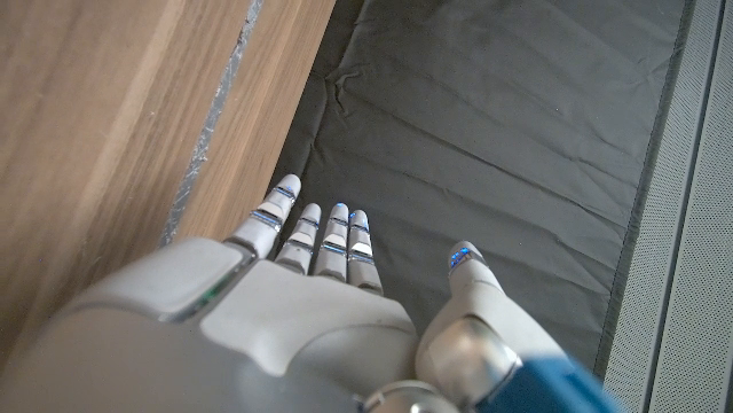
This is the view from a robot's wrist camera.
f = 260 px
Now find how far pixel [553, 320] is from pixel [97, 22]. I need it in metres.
0.751 m.

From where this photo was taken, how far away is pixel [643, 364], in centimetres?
102.3 cm.

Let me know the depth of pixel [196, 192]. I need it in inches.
9.0 in.

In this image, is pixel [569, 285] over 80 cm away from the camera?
No.

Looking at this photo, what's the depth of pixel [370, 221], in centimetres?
49.7 cm.

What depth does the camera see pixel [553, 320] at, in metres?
0.567 m.

